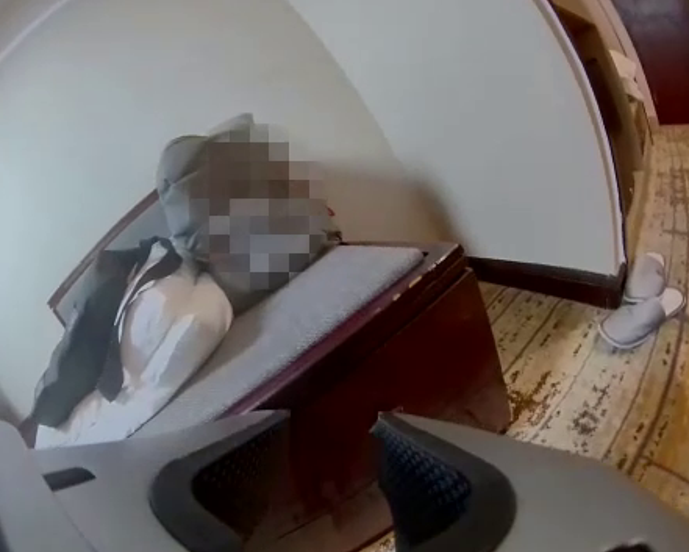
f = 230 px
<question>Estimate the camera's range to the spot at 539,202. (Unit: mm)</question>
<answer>Roughly 514 millimetres</answer>
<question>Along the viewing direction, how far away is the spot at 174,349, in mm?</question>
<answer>Roughly 230 millimetres</answer>
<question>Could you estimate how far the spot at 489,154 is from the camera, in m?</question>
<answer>Roughly 0.559 metres</answer>
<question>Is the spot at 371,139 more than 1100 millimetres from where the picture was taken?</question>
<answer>No</answer>
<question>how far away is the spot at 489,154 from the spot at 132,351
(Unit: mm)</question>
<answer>Roughly 883 millimetres</answer>
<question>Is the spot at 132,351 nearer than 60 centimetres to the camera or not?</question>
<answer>Yes</answer>
